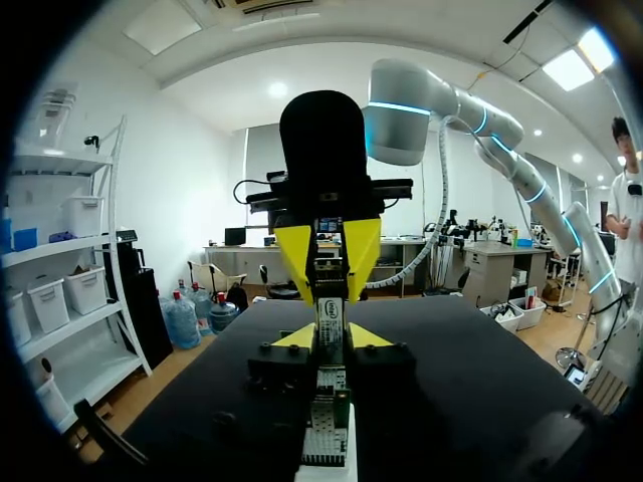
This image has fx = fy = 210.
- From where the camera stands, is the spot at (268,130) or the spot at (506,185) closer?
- The spot at (506,185) is the nearer one.
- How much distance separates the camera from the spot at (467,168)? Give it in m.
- It's roughly 2.60 meters from the lens.
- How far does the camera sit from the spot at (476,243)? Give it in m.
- The camera is 1.99 meters from the spot at (476,243).
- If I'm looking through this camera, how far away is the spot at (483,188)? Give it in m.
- 2.58 meters or so.
